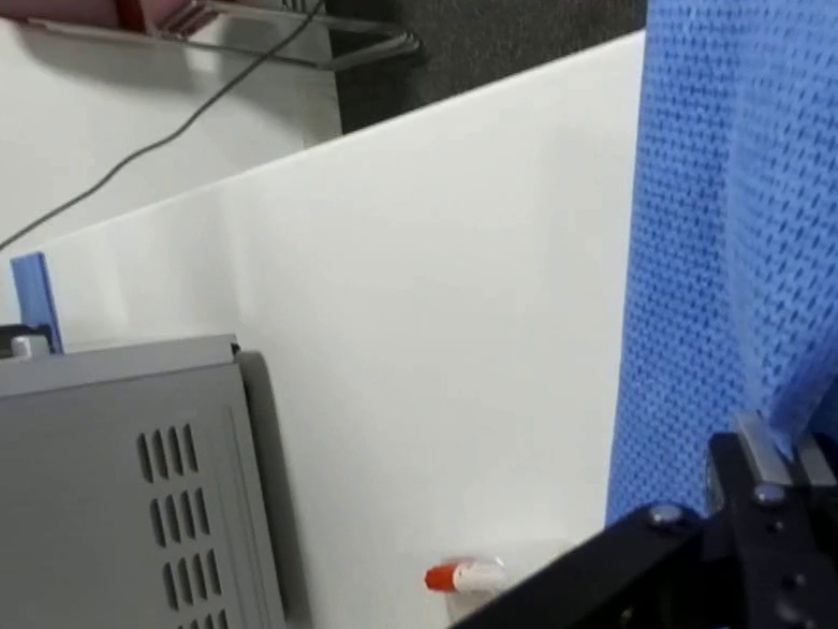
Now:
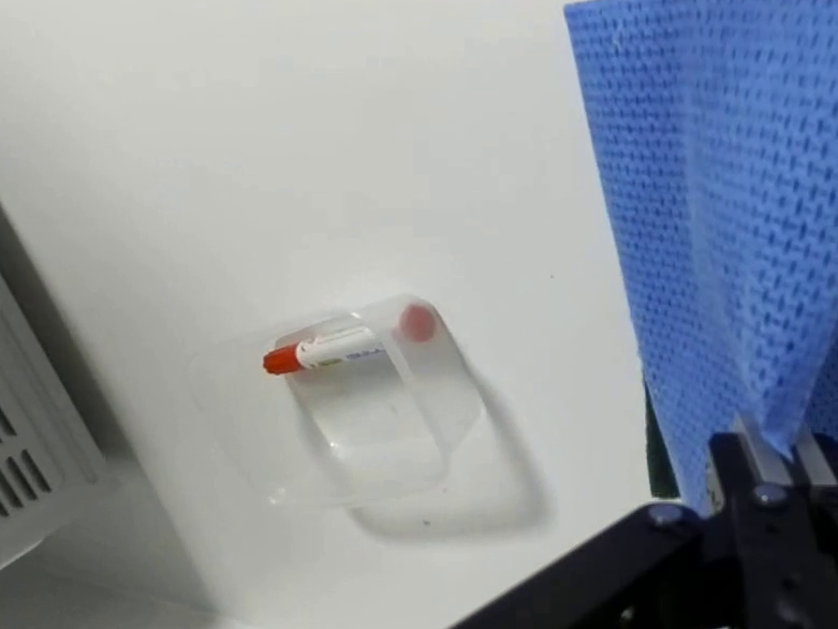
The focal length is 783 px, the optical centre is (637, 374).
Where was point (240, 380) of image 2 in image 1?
[406, 590]
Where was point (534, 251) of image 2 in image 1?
hidden
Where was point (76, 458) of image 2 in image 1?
[263, 626]
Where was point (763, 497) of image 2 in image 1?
on the gripper
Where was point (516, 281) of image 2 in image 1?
hidden
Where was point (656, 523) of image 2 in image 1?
on the gripper
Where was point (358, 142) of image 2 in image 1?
[548, 385]
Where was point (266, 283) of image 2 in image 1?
[447, 501]
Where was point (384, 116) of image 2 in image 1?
[574, 365]
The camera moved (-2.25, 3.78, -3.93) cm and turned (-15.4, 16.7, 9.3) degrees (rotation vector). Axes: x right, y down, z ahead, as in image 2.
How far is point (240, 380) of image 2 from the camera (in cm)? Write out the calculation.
Same point in image 1: (406, 590)
Lens distortion: small
Without the rotation = (406, 590) rotated by (15.4, -16.7, -9.3) degrees = (171, 444)
Parallax in x = 171 - 240 = -69 px
Pixels from centre = 171 - 637 = -466 px
Depth = (focal length * move right - pixels from centre * move ahead) / parallax = (783 * (-2.25) - (-466) * (-3.93)) / (-69) = (-1761.75 - 1831.38) / (-69) = -3593.13 / (-69) = 52.1 cm
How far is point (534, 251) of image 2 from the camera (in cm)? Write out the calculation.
Same point in image 1: hidden, so can't triangulate
Depth by eye ~ 39.1 cm
